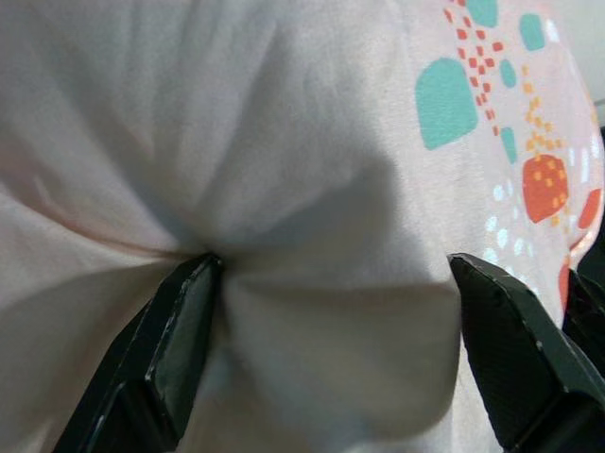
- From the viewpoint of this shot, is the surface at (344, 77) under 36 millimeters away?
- Nope.
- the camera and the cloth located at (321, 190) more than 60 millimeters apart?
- Yep.
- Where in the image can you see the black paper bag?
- Not in the image.
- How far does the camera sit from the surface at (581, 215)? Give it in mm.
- ~195 millimeters.
